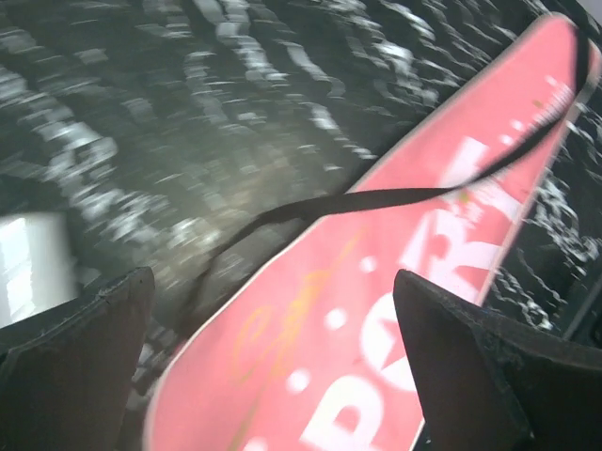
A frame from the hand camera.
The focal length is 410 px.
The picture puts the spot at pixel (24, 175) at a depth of 0.361 metres.
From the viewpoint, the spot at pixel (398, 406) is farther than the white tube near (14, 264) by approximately 0.096 metres.
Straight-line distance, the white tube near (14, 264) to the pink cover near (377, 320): 0.316 metres.
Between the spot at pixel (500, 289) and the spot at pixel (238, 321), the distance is 0.305 metres.
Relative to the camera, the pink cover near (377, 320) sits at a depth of 0.398 metres.
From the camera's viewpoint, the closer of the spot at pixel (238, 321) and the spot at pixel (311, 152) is the spot at pixel (238, 321).
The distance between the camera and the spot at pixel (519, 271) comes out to 0.486 metres.
